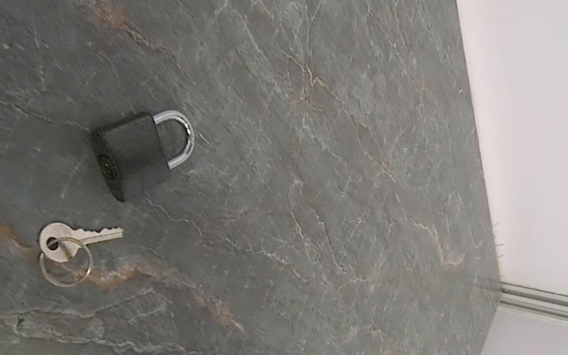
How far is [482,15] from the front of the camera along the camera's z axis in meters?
0.566

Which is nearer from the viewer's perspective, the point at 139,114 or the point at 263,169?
the point at 139,114

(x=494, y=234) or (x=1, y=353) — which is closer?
(x=1, y=353)

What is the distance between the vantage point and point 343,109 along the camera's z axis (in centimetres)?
39.1

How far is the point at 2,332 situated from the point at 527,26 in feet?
1.831

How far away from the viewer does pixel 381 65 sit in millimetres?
432

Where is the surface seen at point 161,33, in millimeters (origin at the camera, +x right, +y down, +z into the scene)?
(-58, -65, 266)

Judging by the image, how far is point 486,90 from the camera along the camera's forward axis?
2.055 ft

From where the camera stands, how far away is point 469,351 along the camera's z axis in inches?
27.67

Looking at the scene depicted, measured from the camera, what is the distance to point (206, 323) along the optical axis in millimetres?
299

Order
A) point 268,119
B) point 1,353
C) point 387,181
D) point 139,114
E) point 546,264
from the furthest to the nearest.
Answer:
point 546,264 → point 387,181 → point 268,119 → point 139,114 → point 1,353

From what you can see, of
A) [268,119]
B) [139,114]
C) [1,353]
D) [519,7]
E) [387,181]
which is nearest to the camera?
[1,353]

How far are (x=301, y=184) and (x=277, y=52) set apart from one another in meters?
0.085

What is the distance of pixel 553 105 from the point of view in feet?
1.945

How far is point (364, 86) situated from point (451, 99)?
0.619ft

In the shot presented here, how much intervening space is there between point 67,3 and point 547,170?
624 millimetres

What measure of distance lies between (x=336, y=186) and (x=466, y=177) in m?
0.295

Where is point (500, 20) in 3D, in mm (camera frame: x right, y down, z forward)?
(246, -163, 560)

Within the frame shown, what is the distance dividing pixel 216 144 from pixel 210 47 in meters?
0.049

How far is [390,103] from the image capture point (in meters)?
0.448

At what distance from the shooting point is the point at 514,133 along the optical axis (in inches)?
25.46

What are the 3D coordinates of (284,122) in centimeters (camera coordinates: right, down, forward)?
(0.3, -3.2, 34.1)

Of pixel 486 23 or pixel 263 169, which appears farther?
pixel 486 23
